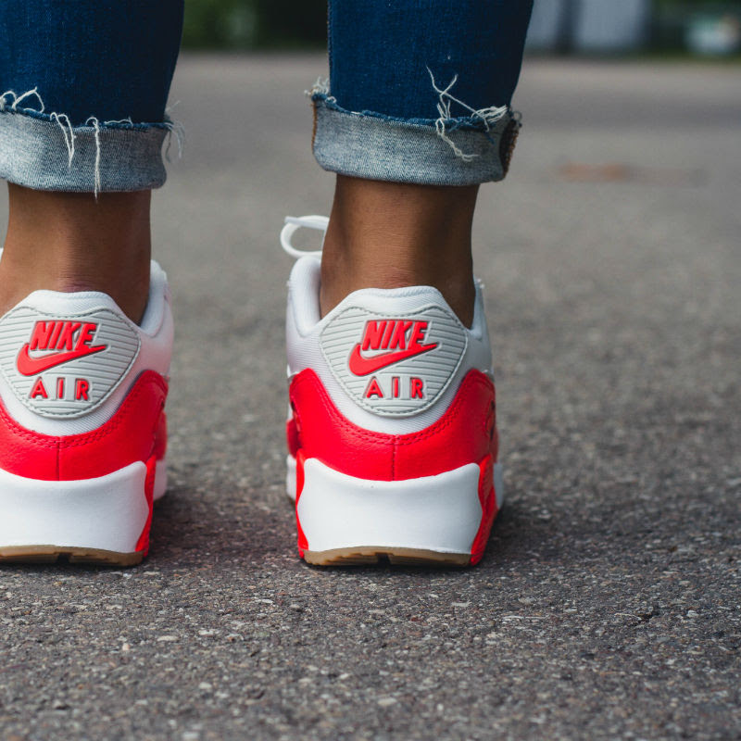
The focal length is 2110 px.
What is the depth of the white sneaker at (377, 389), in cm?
77.0
